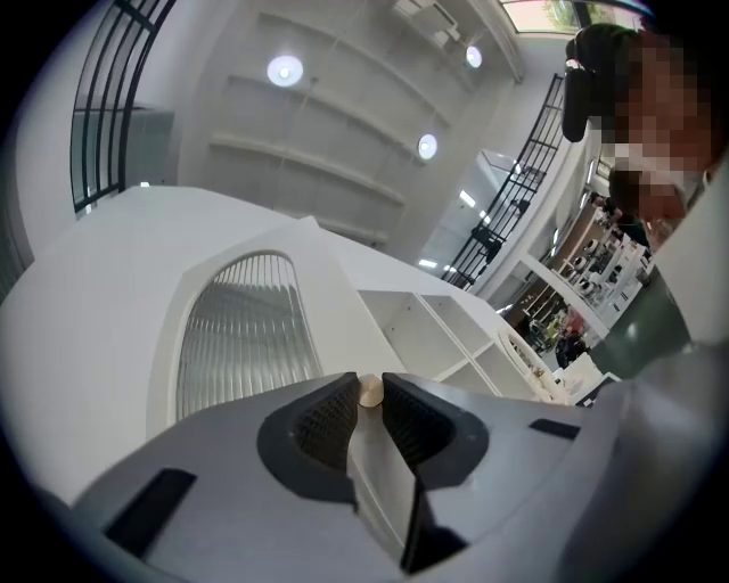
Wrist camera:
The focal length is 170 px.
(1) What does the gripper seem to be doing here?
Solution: Gripping a small knob-like piece, perhaps on a white cabinet
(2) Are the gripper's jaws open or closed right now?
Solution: The jaws are nearly closed, with a small, round, pale knob-like object between their tips.
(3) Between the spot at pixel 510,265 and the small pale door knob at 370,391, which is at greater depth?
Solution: the spot at pixel 510,265
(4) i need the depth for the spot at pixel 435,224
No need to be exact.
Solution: about 4.7 meters
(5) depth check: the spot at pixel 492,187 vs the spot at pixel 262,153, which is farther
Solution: the spot at pixel 492,187
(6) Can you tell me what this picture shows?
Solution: A fisheye view from a gripper with dark jaws around a small pale knob, in front of white furniture with a ribbed glass panel and open cubbies, in a high-ceilinged room with black railings and a person with a blurred face at the right.
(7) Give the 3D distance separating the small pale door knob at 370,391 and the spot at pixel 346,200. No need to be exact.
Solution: about 4.7 meters
